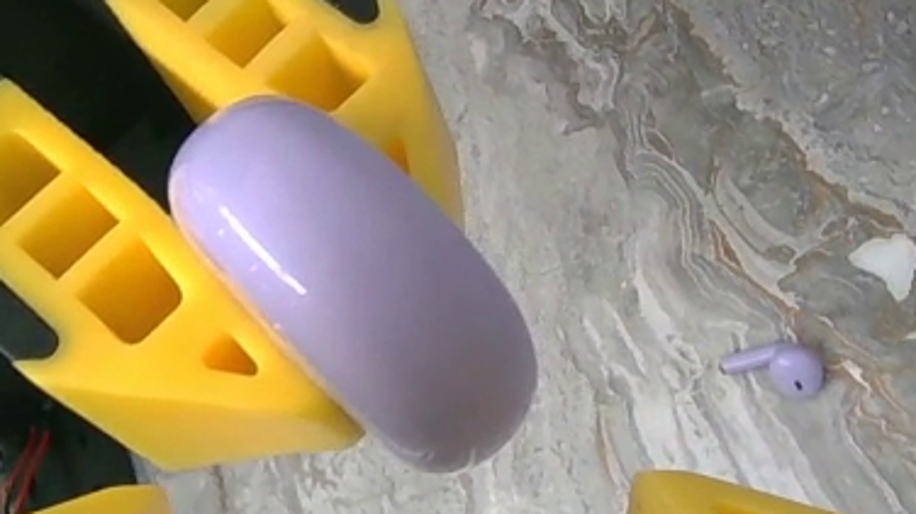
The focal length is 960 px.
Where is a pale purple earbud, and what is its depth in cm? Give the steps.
Location: (792, 366)
Opposite edges: (743, 351), (822, 381)
Apparent size = √((822 - 743)² + (381 - 351)²) = 85 px
Actual size ≈ 2.5 cm
Distance from the camera = focal length · actual size / apparent size = 960 · 2.5 / 85 = 28.2 cm
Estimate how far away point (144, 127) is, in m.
0.171
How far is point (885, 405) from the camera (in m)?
0.286
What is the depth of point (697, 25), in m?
0.380
